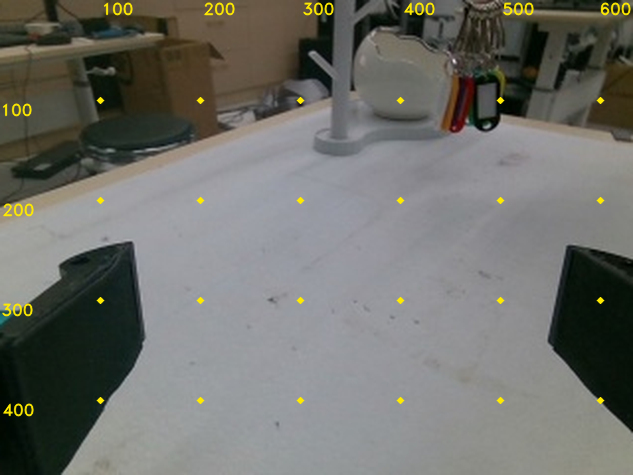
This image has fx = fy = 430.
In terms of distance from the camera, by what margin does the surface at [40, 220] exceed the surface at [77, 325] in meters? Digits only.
0.294
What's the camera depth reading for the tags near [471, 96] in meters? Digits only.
0.355
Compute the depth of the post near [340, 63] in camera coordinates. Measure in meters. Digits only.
0.464
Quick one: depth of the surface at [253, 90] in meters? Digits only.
3.093
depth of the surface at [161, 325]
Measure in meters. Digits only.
0.252
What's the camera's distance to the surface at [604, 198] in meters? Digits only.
0.406
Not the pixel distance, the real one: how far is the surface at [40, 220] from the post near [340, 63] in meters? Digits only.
0.332
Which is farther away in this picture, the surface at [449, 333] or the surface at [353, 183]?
surface at [353, 183]
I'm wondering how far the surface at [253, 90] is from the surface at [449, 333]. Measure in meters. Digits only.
3.101
